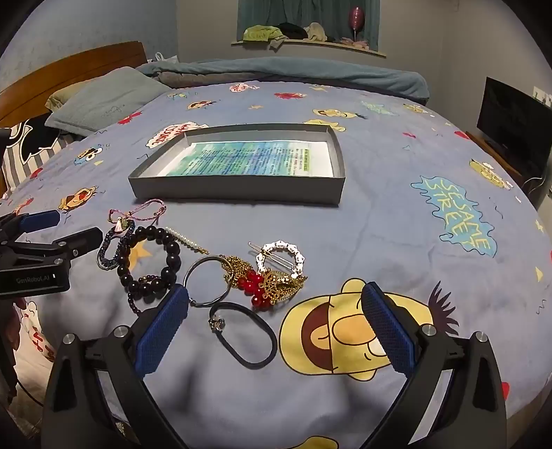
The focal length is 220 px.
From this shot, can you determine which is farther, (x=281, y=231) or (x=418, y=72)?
(x=418, y=72)

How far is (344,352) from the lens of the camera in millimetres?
135

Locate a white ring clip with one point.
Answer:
[282, 256]

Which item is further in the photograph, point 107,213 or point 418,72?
point 418,72

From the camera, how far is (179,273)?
185 millimetres

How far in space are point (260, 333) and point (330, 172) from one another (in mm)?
230

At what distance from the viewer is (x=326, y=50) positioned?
1.63 meters

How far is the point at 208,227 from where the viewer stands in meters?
0.22

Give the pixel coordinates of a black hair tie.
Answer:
(261, 340)

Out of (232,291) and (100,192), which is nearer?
(232,291)

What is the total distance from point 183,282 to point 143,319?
117 mm

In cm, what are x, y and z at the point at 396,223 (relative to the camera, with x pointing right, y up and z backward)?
(13.7, 0.1, -21.6)

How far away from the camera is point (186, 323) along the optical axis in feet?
0.51

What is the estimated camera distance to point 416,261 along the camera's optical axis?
0.17 meters

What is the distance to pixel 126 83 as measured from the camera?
77.6cm

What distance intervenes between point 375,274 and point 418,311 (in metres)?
0.05

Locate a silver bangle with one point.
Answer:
[191,274]

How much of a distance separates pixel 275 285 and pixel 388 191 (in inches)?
8.06

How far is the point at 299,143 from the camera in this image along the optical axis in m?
0.37

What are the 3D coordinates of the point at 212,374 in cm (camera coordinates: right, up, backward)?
(-4.8, -11.4, -12.9)
